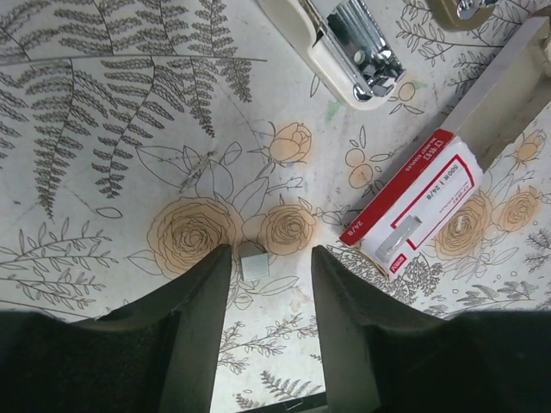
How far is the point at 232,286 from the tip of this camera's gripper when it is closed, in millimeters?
26

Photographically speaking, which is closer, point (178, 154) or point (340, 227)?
point (178, 154)

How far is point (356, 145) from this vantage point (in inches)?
5.91

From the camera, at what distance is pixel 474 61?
152 millimetres

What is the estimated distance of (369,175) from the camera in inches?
6.22

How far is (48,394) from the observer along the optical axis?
0.039 metres

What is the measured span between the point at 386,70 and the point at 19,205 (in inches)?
5.62

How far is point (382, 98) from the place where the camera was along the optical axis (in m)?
0.136

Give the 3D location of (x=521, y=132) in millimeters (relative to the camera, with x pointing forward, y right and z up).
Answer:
(163, 120, 39)

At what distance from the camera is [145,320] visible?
7.1 cm

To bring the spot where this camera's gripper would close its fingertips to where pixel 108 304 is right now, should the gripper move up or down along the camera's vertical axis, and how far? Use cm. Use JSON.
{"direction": "down", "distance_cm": 2.2}

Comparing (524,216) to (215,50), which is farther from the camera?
(524,216)

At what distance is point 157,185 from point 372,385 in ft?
0.338

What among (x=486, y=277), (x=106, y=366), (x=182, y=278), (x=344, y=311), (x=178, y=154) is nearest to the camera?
(x=106, y=366)

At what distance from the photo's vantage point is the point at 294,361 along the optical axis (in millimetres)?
189

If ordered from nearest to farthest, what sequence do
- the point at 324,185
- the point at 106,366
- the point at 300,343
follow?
the point at 106,366 < the point at 324,185 < the point at 300,343

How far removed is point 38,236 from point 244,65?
10.0 cm

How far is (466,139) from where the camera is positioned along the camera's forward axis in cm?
16.5

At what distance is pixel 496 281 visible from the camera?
8.56 inches

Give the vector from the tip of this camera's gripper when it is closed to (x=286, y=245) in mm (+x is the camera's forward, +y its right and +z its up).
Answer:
(9, 8, 2)

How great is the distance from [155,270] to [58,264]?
0.037 metres

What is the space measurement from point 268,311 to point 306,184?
2.71 inches

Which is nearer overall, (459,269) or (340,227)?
(340,227)

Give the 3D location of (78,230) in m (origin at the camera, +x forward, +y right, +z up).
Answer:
(0.128, -0.077, -0.007)

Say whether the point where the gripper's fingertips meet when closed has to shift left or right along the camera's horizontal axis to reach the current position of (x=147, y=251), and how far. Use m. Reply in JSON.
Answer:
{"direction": "left", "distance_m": 0.050}

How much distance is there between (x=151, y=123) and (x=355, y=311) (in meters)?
0.095

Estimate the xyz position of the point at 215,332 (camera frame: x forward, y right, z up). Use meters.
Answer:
(0.121, -0.022, -0.044)
